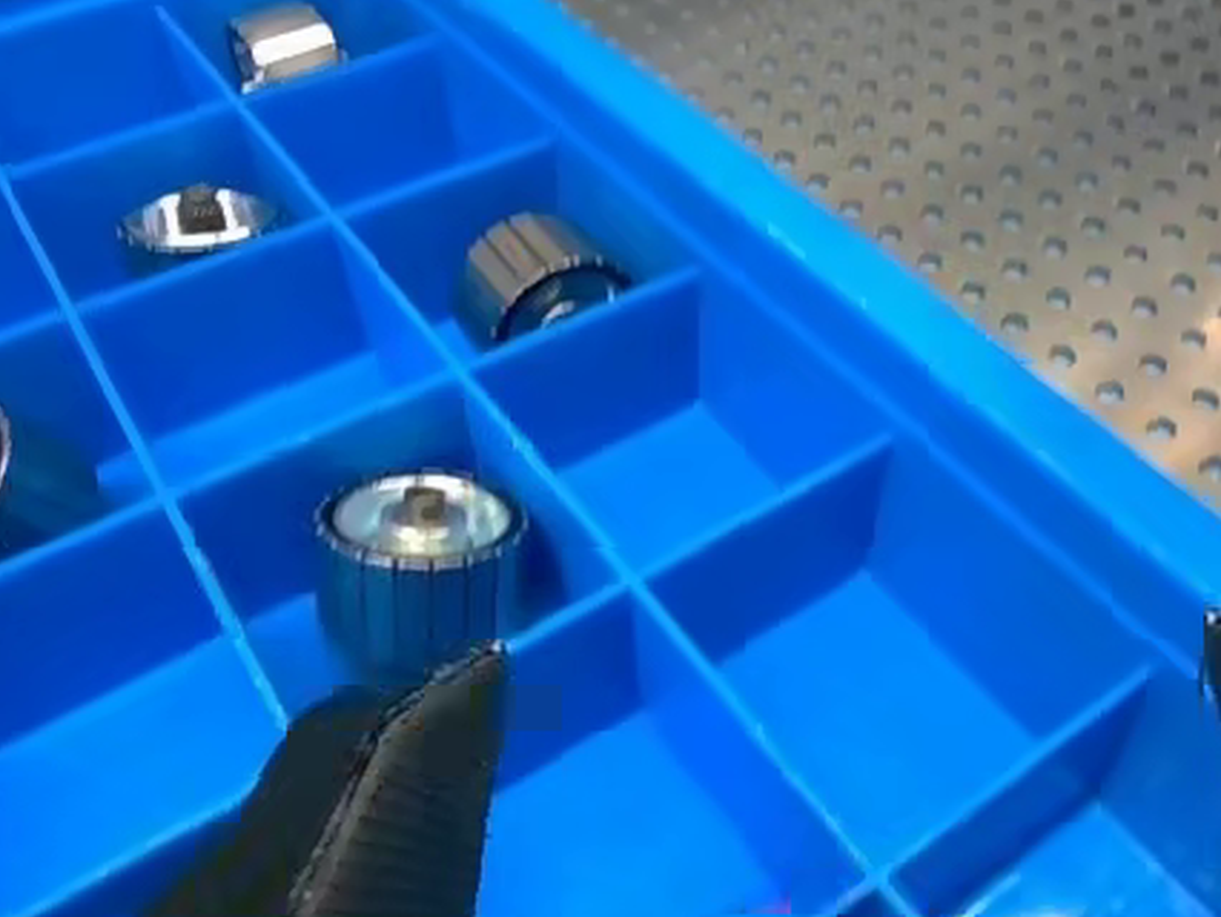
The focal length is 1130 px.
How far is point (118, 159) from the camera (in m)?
0.236
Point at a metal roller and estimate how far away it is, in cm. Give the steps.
Position in the image: (417, 586)
Edges: (321, 580), (513, 574)
Span in pixels = √((513 − 321)² + (580 − 574)²) = 192 px
Actual span ≈ 3.0 cm
Depth = focal length × actual span / span in pixels = 1130 × 3.0 / 192 = 17.7 cm
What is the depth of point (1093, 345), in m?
0.255
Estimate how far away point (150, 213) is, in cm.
23.5
